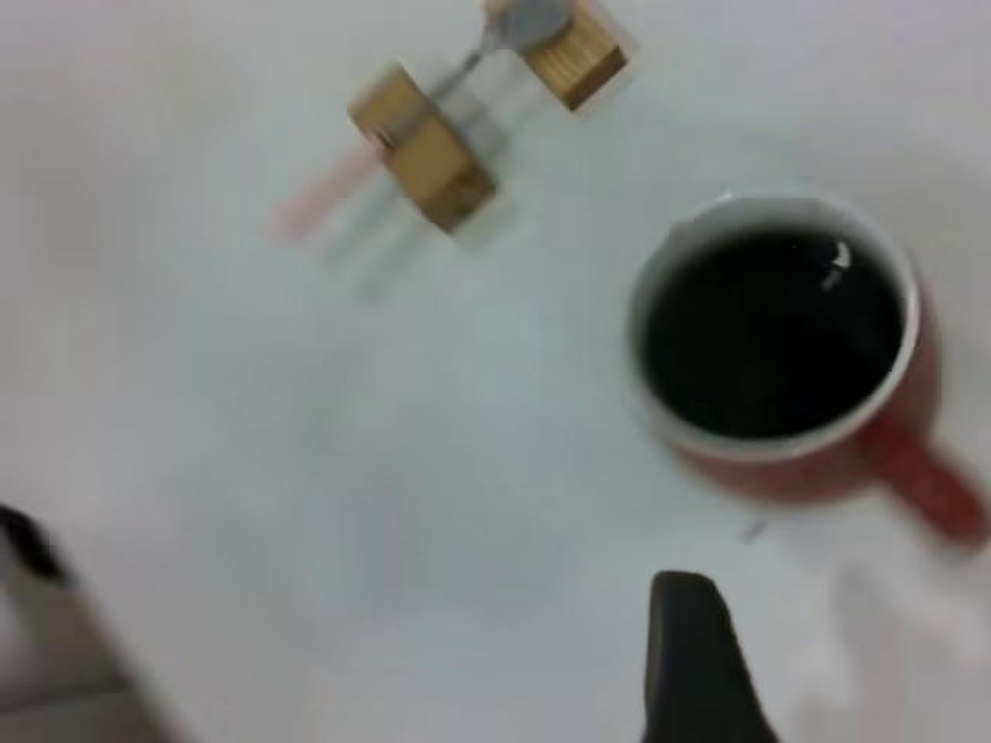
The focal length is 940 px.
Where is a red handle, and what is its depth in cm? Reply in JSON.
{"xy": [917, 472], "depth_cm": 30.5}
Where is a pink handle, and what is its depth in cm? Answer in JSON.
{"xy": [298, 217], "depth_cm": 47.5}
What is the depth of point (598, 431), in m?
0.382
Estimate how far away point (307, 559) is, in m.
0.425
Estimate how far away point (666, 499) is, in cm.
36.4
